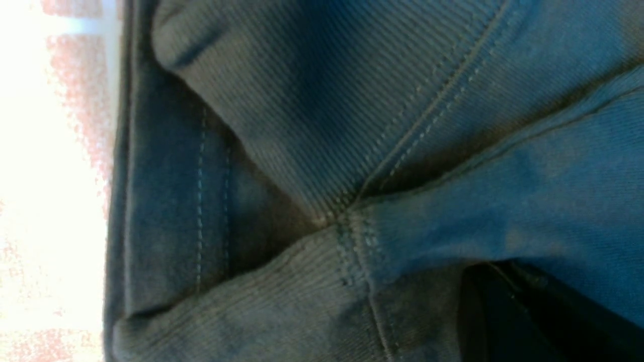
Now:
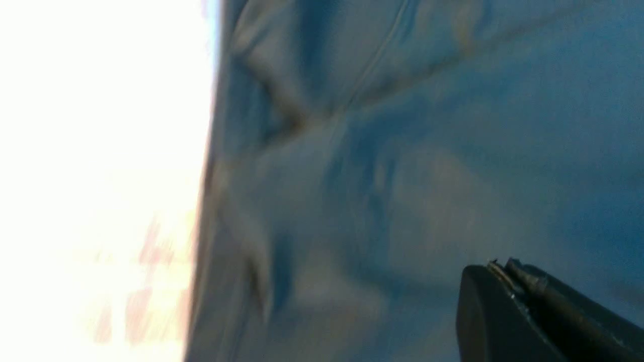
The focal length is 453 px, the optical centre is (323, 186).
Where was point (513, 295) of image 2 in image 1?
on the gripper
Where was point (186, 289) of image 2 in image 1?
out of view
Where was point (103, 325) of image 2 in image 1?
out of view
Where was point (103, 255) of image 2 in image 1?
out of view
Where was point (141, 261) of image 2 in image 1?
out of view
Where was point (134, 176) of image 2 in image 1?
out of view
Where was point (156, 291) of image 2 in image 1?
out of view
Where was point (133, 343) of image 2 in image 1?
out of view
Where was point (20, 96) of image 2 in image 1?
out of view
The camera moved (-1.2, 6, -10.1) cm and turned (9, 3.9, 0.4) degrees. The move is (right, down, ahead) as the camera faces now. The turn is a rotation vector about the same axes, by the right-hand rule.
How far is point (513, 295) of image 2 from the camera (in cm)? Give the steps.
In image 1: it moves with the camera, so can't triangulate
Depth by eye ≈ 9.9 cm
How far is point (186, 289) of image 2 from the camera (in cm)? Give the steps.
In image 1: out of view, so can't triangulate
Depth by eye ≈ 21.4 cm
